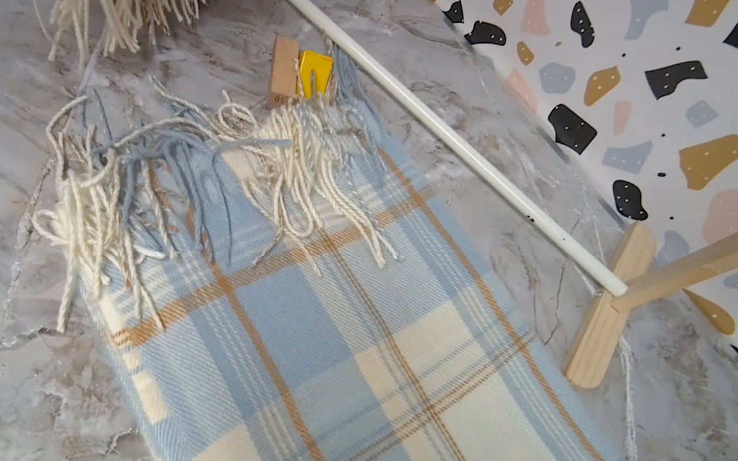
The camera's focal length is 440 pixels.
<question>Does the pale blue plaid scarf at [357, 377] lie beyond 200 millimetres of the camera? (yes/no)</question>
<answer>Yes</answer>
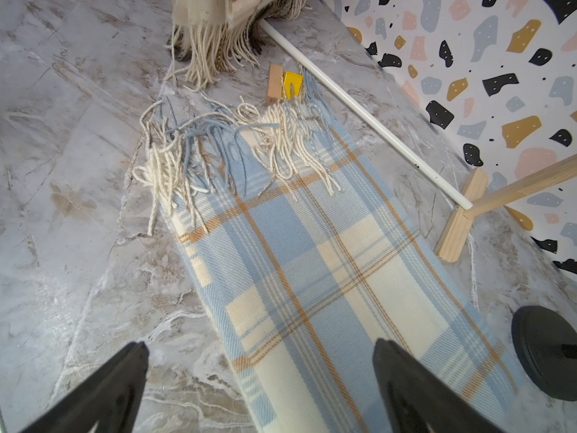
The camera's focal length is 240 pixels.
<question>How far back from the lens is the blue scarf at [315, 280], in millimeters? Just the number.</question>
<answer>303</answer>
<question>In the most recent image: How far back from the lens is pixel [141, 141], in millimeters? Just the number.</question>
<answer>311</answer>
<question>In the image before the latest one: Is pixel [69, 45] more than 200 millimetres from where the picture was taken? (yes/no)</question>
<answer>Yes</answer>
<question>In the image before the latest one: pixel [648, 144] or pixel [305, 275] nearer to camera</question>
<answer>pixel [305, 275]</answer>
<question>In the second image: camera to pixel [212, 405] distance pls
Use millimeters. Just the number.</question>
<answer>237</answer>
